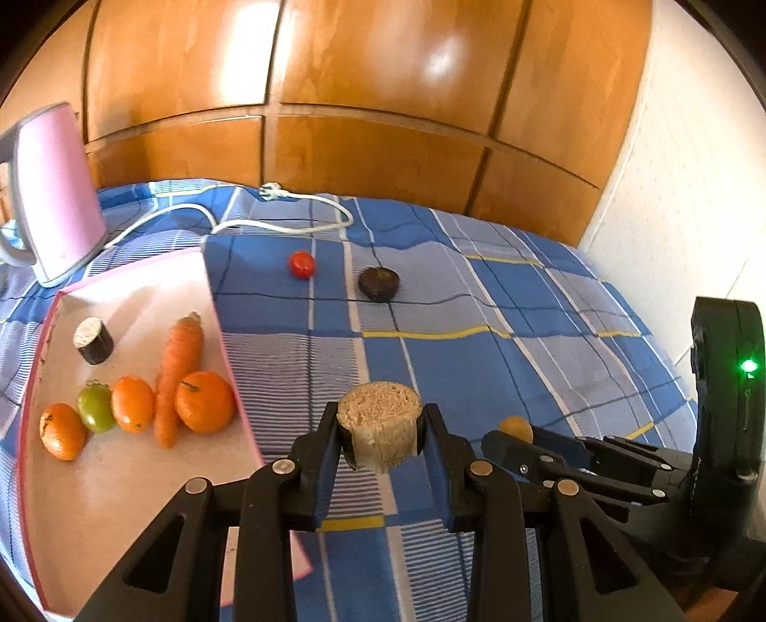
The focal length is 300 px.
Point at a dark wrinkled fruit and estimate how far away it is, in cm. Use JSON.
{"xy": [378, 283], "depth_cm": 28.0}
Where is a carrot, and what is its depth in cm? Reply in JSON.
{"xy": [182, 355], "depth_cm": 16.5}
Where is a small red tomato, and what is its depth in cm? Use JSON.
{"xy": [301, 262], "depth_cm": 28.2}
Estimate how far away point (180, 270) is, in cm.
24.4
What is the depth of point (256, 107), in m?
0.327
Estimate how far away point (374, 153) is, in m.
0.423
